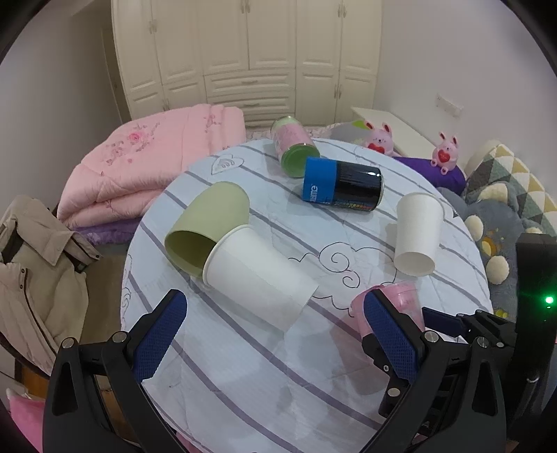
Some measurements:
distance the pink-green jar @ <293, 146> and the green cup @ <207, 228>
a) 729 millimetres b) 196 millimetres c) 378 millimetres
b
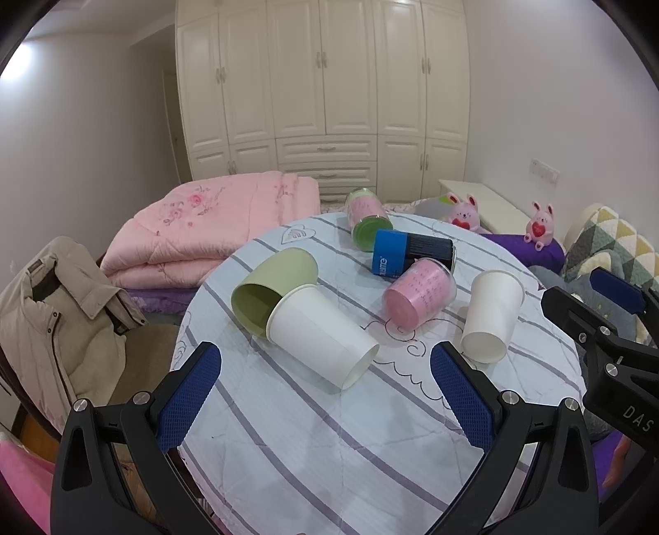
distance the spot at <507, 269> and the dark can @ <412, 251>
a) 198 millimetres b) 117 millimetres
a
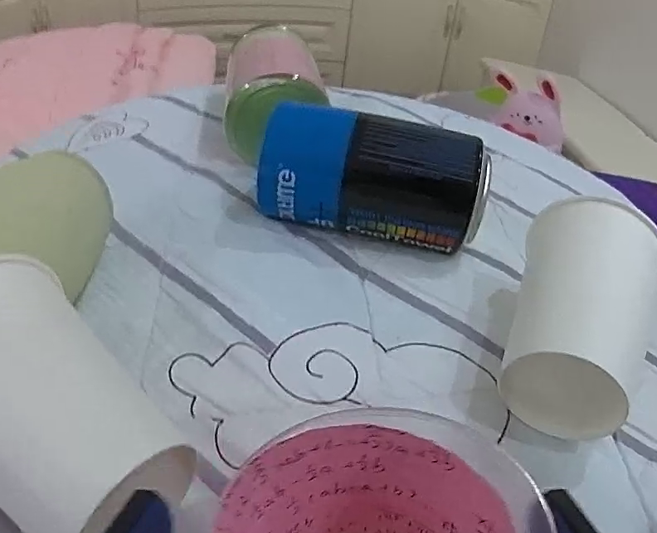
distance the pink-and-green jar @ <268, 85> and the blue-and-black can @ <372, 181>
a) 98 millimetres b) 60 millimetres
a
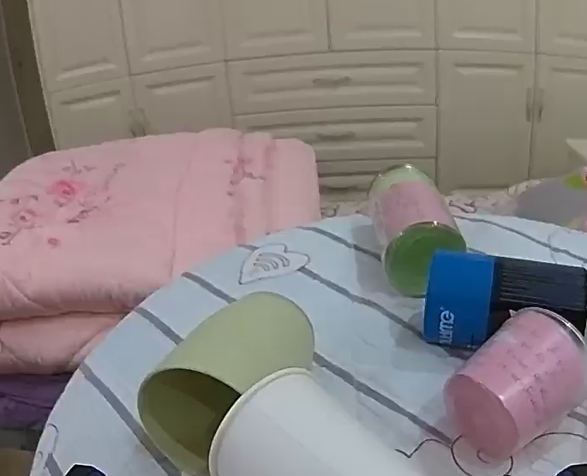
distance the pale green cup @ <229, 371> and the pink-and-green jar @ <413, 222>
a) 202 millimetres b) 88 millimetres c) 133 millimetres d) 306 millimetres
a
